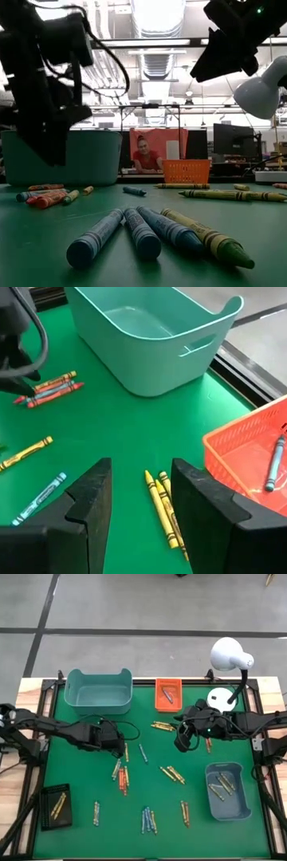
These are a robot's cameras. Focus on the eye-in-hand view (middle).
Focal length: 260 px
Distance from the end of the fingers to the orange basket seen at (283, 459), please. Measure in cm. 29.8 cm in a straight line.
